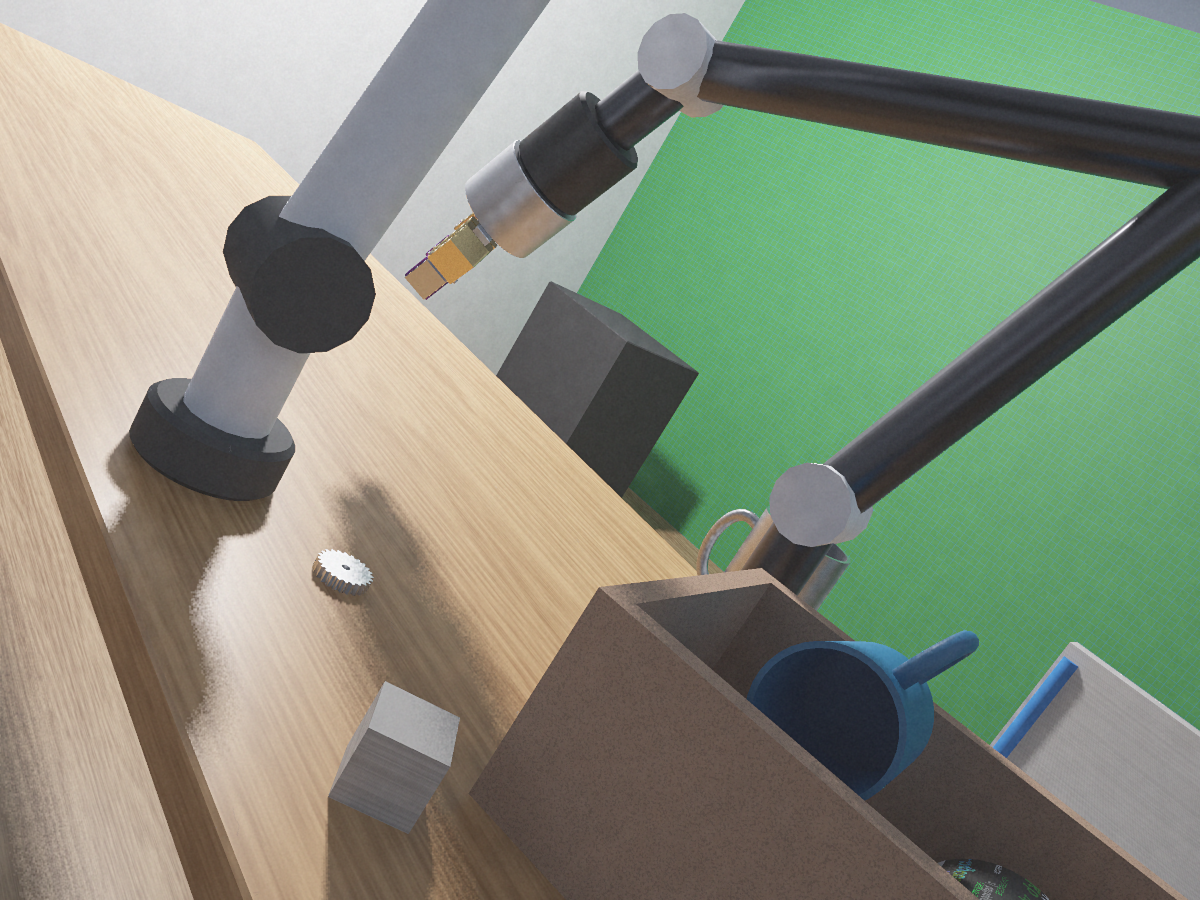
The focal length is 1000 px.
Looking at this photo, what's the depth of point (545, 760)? 44.3 cm
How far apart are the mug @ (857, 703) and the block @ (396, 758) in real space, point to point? 24.6 cm
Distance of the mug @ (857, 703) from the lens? 52.1 cm
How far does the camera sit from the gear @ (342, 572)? 56.7 cm
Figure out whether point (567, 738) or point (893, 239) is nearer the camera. point (567, 738)
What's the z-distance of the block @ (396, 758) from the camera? 40.7 cm
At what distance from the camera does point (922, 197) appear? 382.3 cm
